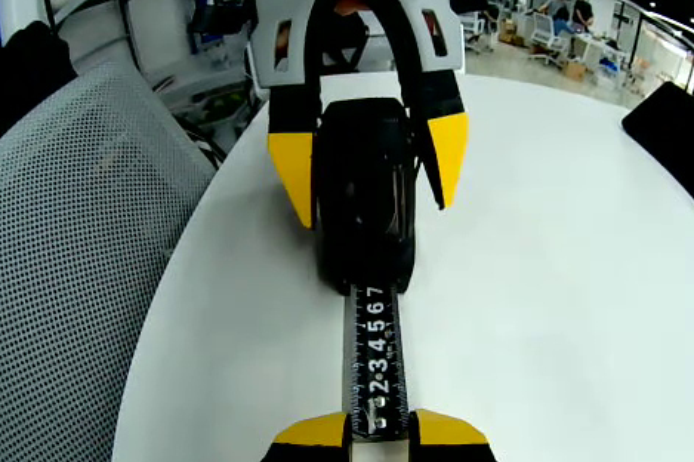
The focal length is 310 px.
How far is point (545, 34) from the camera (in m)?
2.998
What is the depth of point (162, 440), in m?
0.110
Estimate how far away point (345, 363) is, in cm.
13.9
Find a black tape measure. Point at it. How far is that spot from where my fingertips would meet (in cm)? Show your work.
Where the fingertips would meet: at (387, 402), depth ≈ 12.5 cm
Black tape measure: at (379, 384), depth ≈ 12.5 cm
Forward = object depth - fingertip depth = 12.5 - 12.5 = 0.0 cm
Right of the fingertips ≈ -0.4 cm
Down from the fingertips ≈ -0.9 cm
Straight-line distance = √(forward² + right² + down²) = √(0.0² + (-0.4)² + (-0.9)²) = 1.0 cm
